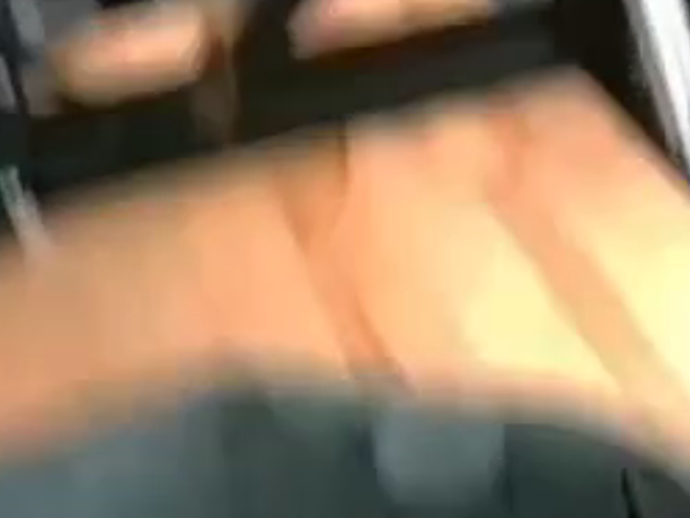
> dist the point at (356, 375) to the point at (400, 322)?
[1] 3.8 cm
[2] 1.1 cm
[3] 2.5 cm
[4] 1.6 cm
1
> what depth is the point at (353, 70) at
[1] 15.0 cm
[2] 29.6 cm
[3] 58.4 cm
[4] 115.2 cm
3
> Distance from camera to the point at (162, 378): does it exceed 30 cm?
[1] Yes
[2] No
1
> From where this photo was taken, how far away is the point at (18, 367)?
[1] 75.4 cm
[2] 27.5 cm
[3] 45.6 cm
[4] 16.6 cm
3
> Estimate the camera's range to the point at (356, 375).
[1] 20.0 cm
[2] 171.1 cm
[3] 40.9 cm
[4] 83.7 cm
3
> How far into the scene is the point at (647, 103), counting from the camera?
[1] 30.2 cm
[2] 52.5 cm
2
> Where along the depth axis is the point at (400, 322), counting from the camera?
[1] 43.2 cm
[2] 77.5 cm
1
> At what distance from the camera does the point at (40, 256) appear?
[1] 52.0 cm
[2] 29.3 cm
1
